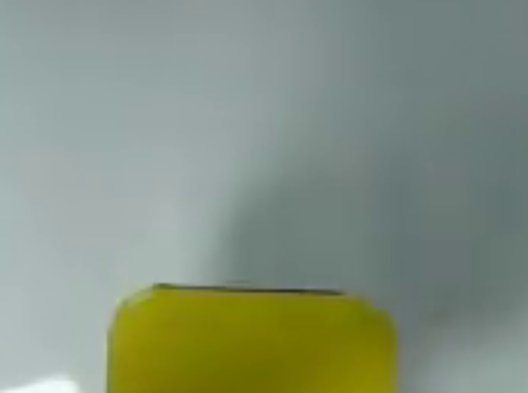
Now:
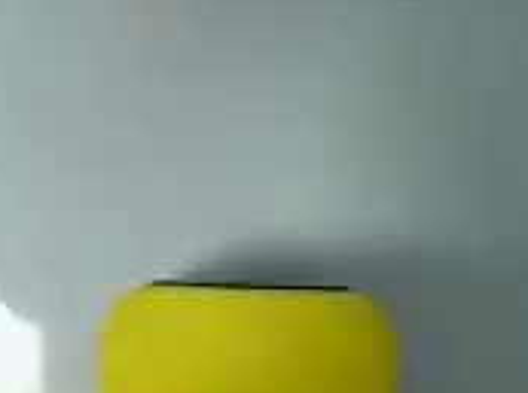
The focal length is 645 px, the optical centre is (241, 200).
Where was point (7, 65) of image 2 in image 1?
out of view
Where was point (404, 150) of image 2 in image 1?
out of view
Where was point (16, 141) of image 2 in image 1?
out of view
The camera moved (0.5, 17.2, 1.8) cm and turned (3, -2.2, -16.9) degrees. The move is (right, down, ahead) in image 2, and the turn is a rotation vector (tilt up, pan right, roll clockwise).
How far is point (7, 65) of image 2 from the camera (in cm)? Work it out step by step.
In image 1: out of view, so can't triangulate
Depth ~ 14.5 cm
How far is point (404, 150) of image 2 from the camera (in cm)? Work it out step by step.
In image 1: out of view, so can't triangulate
Depth ~ 14.3 cm
